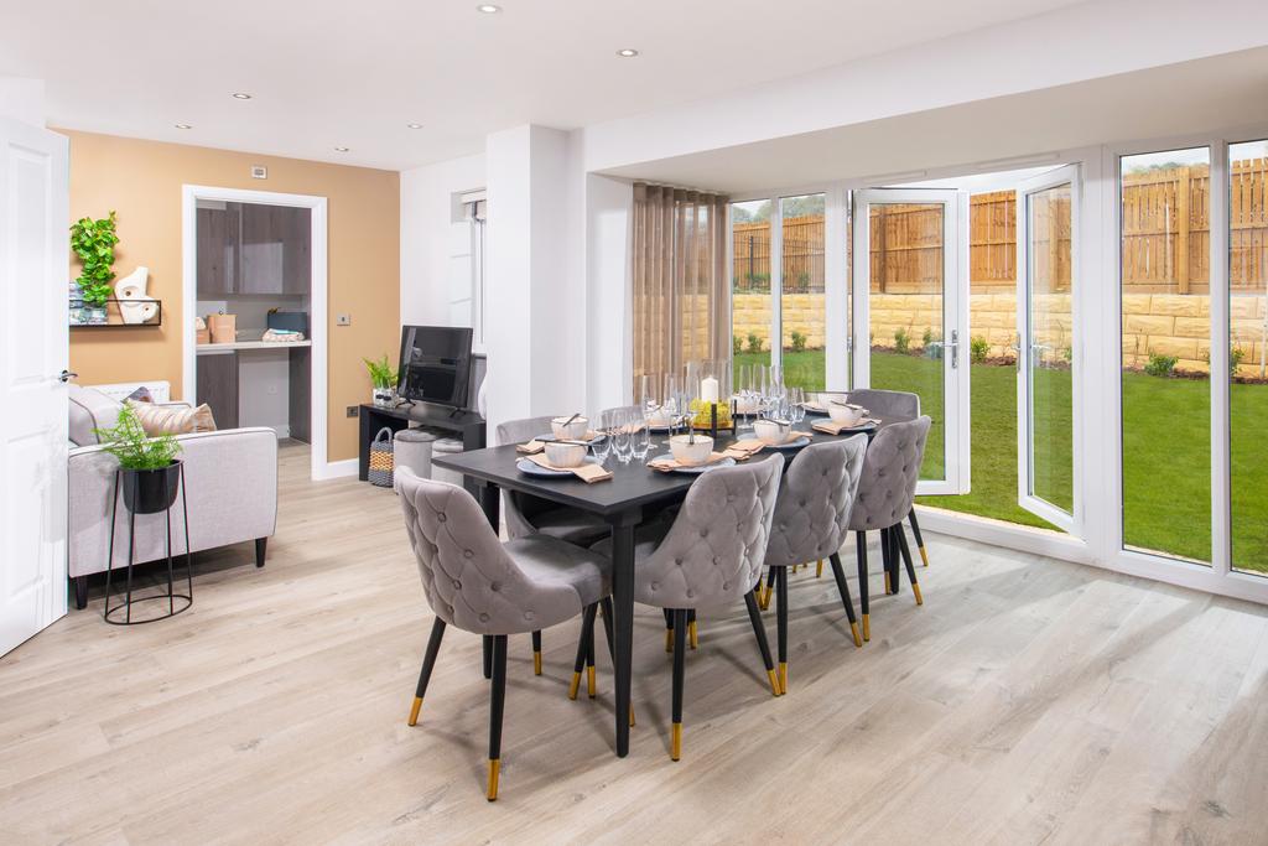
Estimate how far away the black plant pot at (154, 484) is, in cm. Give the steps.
Opposite edges: (118, 474), (182, 474)
Actual span ≈ 27.1 cm
Span in the image = 182 - 118 = 64 px
Focal length ≈ 830 px
Distance from the camera = focal length · actual span / span in the image = 830 · 27.1 / 64 = 351.5 cm
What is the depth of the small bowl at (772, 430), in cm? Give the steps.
Opposite edges: (754, 431), (791, 431)
Actual span ≈ 14.5 cm
Span in the image = 791 - 754 = 37 px
Distance from the camera = focal length · actual span / span in the image = 830 · 14.5 / 37 = 325.3 cm
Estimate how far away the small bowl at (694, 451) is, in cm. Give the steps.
Opposite edges: (669, 449), (713, 449)
Actual span ≈ 14.4 cm
Span in the image = 713 - 669 = 44 px
Distance from the camera = focal length · actual span / span in the image = 830 · 14.4 / 44 = 271.6 cm
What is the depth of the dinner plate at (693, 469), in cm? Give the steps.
Opposite edges: (649, 465), (735, 463)
Actual span ≈ 28.2 cm
Span in the image = √((735 - 649)² + (465 - 463)²) = 86 px
Distance from the camera = focal length · actual span / span in the image = 830 · 28.2 / 86 = 272.2 cm
